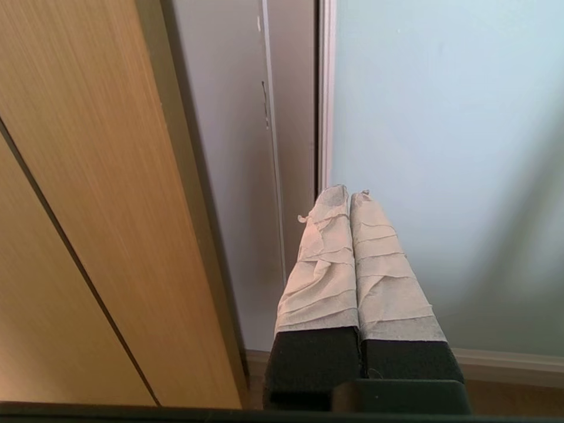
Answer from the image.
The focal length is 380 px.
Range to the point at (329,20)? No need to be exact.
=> 0.40 m
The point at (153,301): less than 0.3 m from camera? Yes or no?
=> No
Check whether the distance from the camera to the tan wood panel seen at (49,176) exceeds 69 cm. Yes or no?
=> No
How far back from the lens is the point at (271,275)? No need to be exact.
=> 0.62 m
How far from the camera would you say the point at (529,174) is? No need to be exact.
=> 0.47 m
